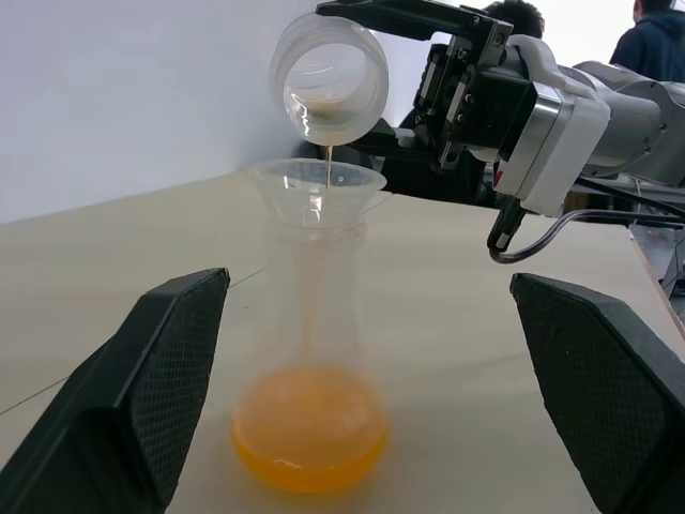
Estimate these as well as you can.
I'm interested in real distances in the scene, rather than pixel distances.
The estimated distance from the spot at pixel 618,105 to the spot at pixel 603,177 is 4.7 centimeters.
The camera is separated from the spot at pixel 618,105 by 21.9 centimeters.
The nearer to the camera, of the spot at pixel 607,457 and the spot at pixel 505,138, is the spot at pixel 607,457.
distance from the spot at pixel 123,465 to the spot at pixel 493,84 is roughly 19.3 centimeters
